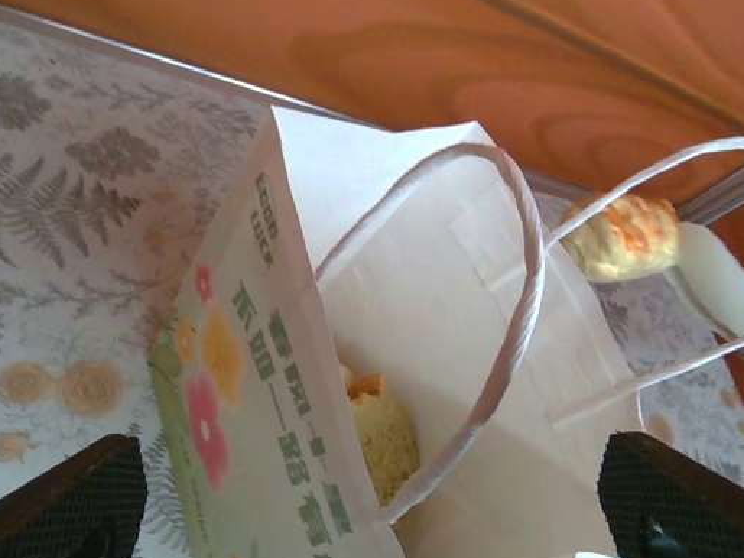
(1) For a straight-on approach to the paper bag seen at (291, 535), what lateral and vertical repositioning does the gripper need first? I need it in centimetres. A rough figure will do.
Solution: Left: 3 cm, down: 13 cm.
(2) How much further along its pointing direction must the tool tip go to reach the level of the paper bag seen at (291, 535)? I need it in centimetres. A rough figure will do.
Solution: 9 cm.
(3) how far is the bread seen at (630, 239) in front of gripper along the direction its pointing
I need it in centimetres. A rough figure will do.
Solution: 27 cm.
